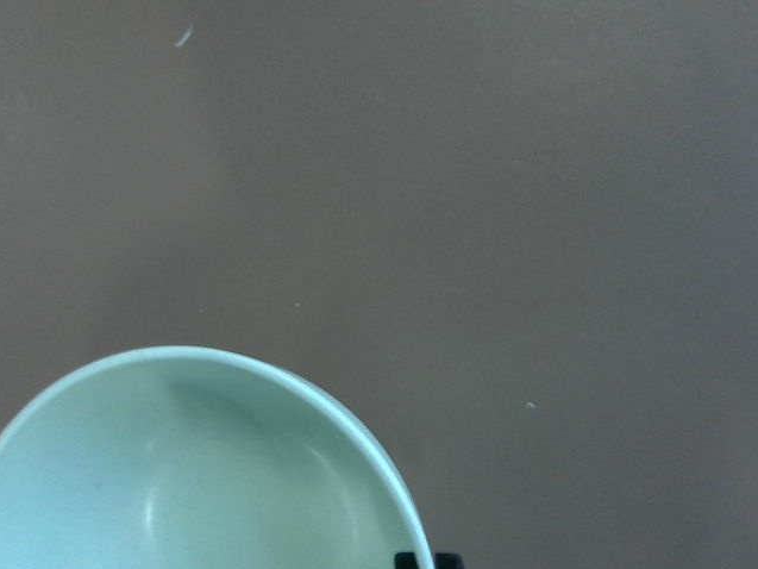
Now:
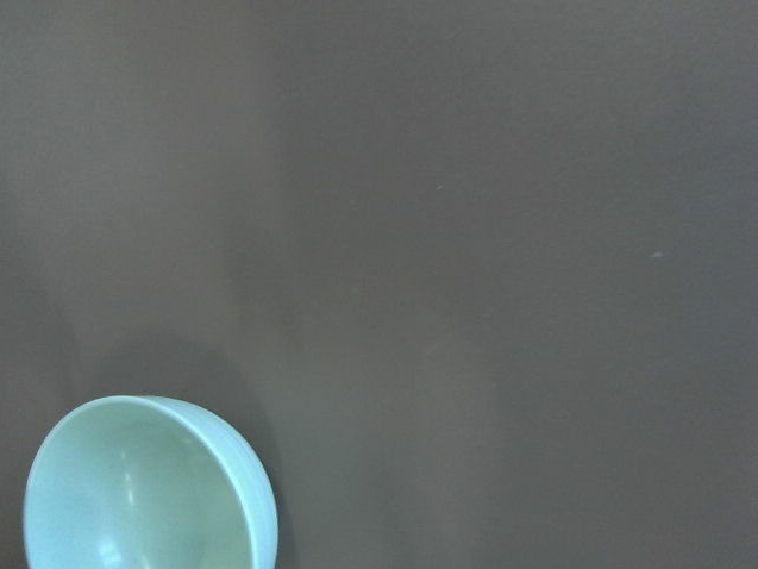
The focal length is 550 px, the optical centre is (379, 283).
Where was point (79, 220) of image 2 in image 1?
out of view
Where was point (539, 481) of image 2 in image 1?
out of view
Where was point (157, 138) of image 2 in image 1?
out of view
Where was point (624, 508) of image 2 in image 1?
out of view
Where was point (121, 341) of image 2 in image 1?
out of view
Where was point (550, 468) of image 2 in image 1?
out of view
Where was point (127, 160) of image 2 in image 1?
out of view
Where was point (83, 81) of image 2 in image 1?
out of view
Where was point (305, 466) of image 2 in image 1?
out of view
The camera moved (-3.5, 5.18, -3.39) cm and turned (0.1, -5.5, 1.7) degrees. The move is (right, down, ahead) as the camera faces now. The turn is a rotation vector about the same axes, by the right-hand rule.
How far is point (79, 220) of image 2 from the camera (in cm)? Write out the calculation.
Same point in image 1: out of view, so can't triangulate
Estimated depth ~ 32.8 cm
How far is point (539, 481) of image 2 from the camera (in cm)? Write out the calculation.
Same point in image 1: out of view, so can't triangulate
Estimated depth ~ 24.1 cm
